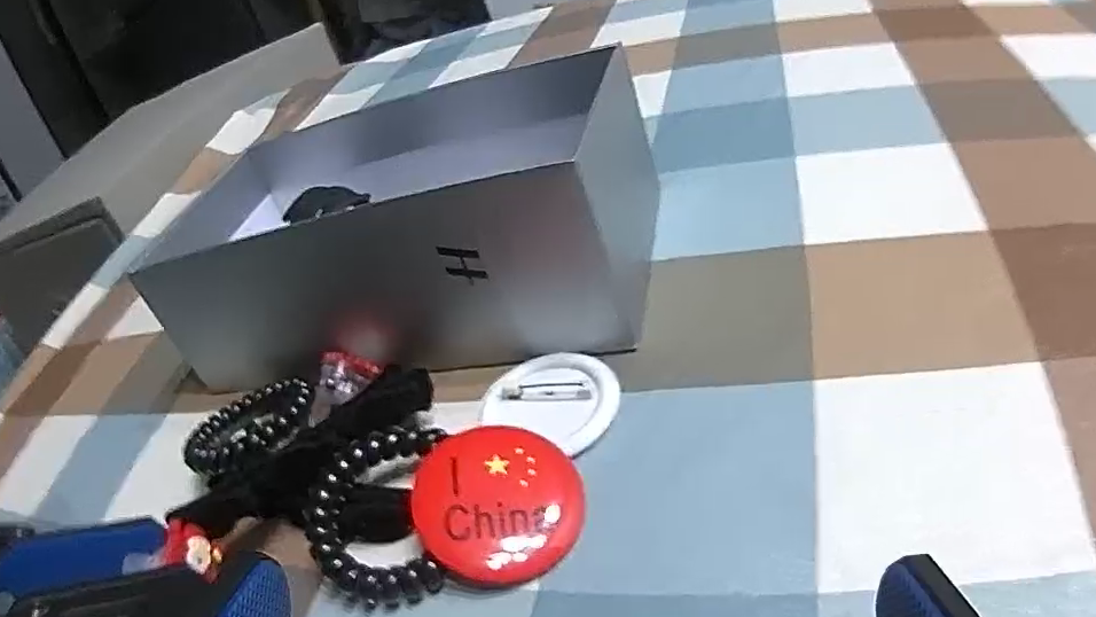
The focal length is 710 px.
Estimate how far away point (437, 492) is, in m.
0.164
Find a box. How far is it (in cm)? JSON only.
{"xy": [500, 236], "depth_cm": 18.6}
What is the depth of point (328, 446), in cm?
18.7
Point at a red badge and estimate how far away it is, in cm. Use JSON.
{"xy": [494, 500], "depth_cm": 16.3}
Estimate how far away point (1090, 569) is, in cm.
11.5
